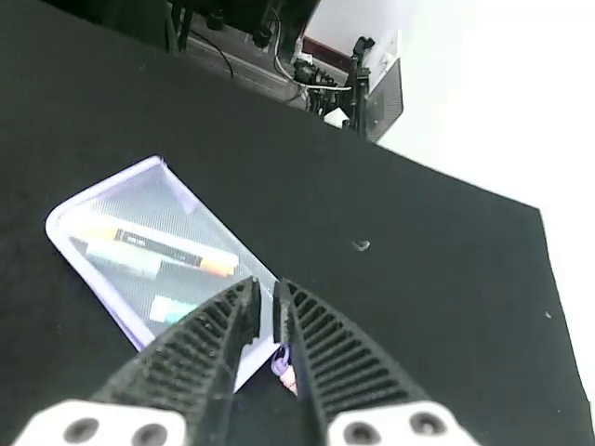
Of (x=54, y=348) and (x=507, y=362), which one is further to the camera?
(x=507, y=362)

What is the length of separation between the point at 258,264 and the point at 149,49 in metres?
0.288

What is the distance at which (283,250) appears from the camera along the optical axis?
0.427 m

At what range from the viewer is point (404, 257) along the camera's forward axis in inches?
18.99

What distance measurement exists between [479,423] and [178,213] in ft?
1.185

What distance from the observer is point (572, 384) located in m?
0.487

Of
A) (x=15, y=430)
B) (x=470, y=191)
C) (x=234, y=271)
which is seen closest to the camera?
(x=15, y=430)

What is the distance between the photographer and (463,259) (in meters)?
0.515

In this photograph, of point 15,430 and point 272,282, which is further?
point 272,282

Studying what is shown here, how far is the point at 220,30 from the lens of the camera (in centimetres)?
172.2

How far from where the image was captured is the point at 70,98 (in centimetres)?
42.6

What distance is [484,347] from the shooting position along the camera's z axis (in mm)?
465

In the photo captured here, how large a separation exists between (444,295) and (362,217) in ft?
0.416

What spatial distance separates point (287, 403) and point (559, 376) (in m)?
0.336

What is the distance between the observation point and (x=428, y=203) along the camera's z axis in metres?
0.538

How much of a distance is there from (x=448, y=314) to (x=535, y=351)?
122 mm

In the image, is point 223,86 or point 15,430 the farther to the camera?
point 223,86

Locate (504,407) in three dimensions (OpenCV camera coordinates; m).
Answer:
(0.220, 0.196, 0.438)

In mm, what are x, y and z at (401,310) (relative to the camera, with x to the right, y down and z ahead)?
(116, 98, 446)

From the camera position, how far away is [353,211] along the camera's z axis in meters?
0.486

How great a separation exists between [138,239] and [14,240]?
9.4 centimetres

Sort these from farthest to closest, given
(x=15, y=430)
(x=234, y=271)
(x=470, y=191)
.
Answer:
1. (x=470, y=191)
2. (x=234, y=271)
3. (x=15, y=430)

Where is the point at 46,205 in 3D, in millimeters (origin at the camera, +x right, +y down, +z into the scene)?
(-212, -11, 367)
